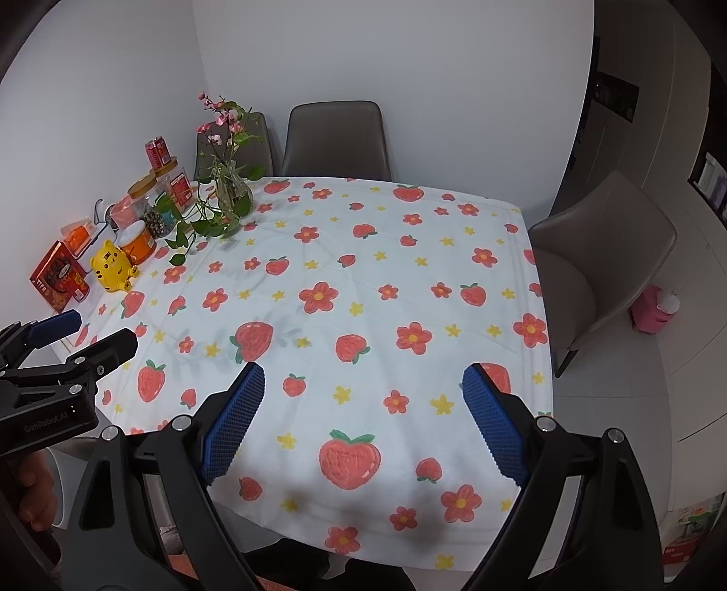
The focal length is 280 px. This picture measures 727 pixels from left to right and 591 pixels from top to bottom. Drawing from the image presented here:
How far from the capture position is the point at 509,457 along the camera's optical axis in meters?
0.069

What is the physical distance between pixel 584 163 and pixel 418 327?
130.56 inches

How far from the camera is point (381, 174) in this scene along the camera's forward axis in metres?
1.078

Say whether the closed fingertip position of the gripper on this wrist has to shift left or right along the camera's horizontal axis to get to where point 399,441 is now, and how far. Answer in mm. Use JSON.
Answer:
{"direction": "right", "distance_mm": 46}

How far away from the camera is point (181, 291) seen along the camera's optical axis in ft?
1.678

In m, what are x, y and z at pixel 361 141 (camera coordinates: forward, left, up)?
(1.025, 0.005, 0.617)

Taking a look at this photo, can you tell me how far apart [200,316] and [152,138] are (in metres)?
0.980

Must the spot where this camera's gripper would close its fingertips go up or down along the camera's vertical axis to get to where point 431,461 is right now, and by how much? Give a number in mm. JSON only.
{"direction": "down", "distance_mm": 182}

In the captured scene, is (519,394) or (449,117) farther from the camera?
(449,117)

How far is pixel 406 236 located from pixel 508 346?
0.304m

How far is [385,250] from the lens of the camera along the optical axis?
0.553m

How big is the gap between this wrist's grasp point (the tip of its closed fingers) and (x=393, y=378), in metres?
0.274

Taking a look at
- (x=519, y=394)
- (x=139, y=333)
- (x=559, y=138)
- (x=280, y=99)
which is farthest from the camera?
(x=280, y=99)

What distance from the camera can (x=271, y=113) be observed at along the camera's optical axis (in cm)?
108.2

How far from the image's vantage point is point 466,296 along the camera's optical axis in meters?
0.471

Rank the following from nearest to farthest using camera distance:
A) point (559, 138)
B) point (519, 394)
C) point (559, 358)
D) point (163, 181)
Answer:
point (519, 394)
point (163, 181)
point (559, 138)
point (559, 358)

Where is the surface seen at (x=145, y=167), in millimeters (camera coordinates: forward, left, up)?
(830, 924, 528)

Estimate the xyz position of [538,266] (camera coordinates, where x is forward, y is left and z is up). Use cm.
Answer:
(94.1, -68.7, 10.1)

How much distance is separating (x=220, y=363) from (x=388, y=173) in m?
0.966

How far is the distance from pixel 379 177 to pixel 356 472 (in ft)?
3.446

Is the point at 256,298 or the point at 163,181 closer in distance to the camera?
the point at 256,298

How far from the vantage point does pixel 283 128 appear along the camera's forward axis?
113.4 cm

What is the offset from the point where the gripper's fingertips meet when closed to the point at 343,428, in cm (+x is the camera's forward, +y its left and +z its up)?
(21.2, 2.8, -14.6)

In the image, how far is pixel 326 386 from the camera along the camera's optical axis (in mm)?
382

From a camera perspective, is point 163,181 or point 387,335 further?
point 163,181

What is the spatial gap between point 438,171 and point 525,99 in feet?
1.751

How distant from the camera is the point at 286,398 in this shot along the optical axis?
37.1cm
